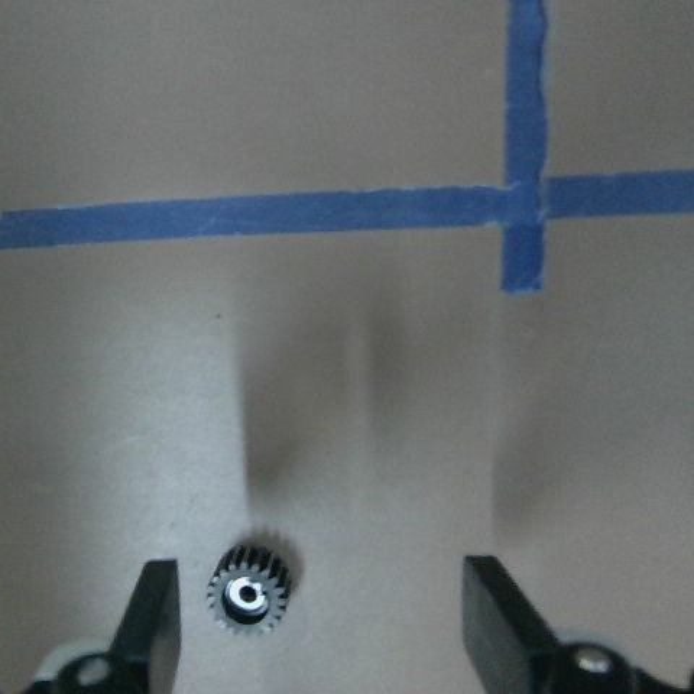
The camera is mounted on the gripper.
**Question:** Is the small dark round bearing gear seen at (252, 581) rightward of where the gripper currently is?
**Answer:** No.

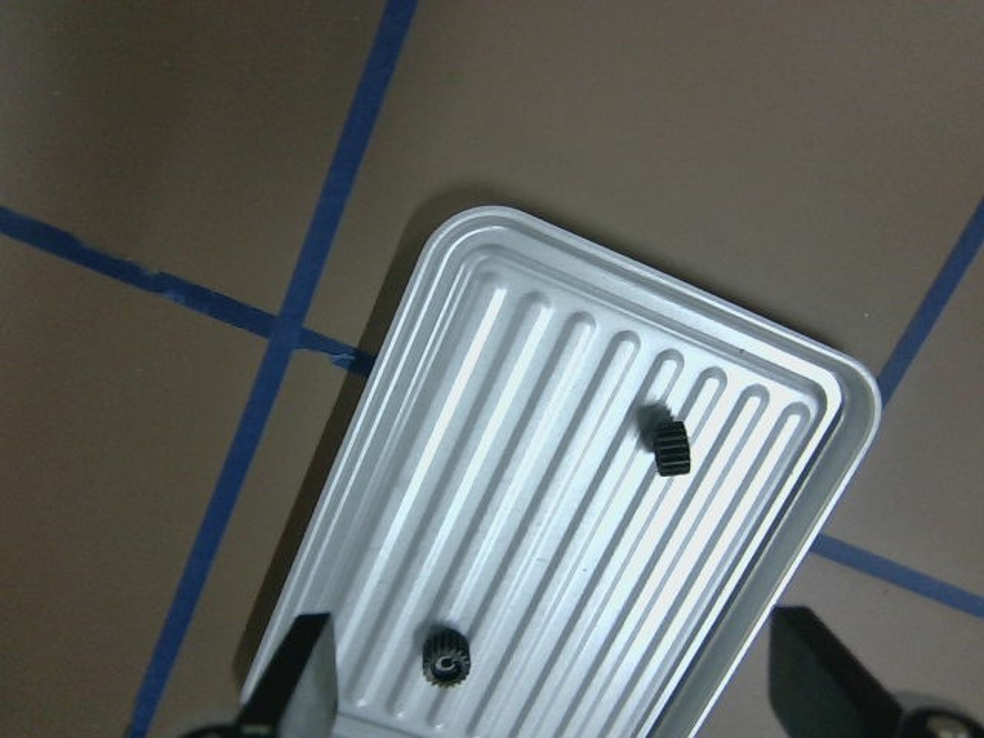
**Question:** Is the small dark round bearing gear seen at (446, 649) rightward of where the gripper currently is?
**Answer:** No.

